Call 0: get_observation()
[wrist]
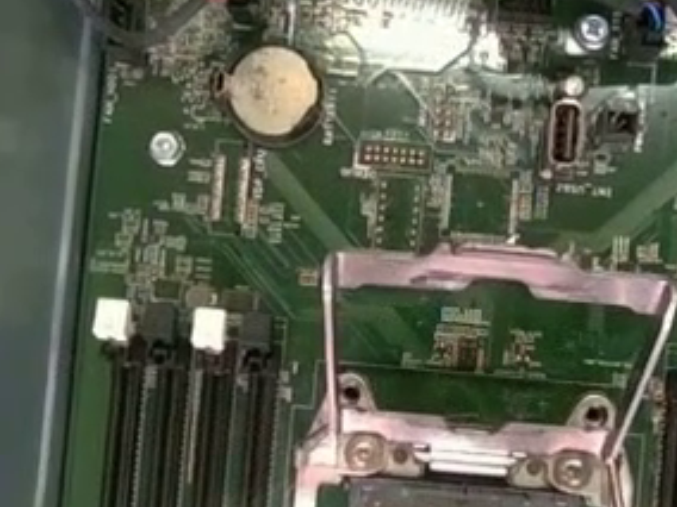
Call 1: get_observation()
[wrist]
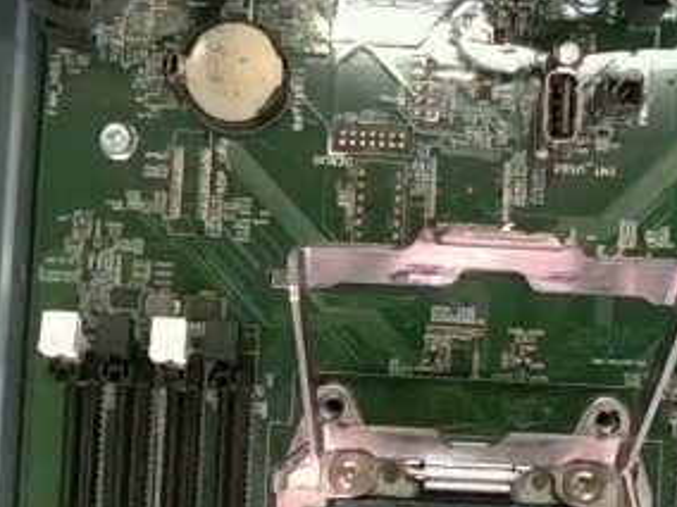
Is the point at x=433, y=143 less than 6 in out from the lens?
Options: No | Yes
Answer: No
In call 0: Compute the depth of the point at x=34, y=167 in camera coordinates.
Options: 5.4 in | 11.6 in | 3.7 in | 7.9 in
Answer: 7.9 in
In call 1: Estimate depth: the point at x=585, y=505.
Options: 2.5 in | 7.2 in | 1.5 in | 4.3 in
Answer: 7.2 in
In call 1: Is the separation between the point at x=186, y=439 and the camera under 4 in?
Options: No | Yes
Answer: No
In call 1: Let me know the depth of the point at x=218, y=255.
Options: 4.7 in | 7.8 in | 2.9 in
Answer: 7.8 in
